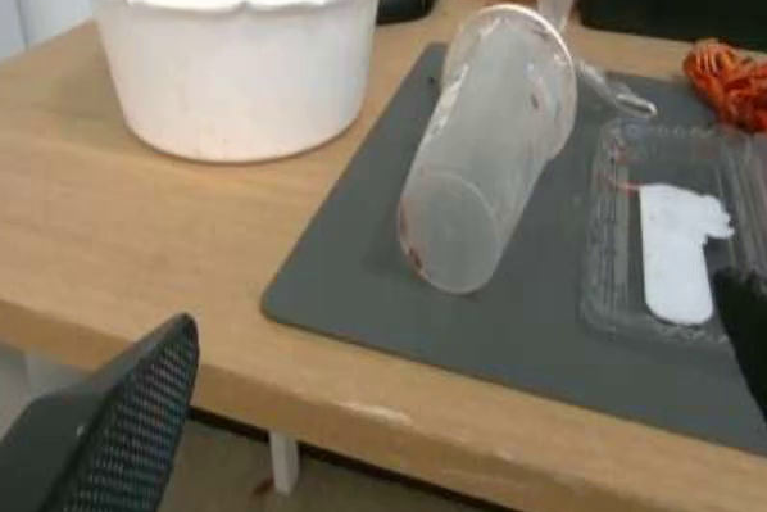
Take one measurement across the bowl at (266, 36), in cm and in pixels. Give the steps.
Real size ≈ 18.3 cm
Edges: (101, 41), (373, 34)
Apparent size = √((373 − 101)² + (41 − 34)²) = 272 px
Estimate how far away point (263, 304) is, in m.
0.320
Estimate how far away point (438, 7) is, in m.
0.748
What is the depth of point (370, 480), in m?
1.249
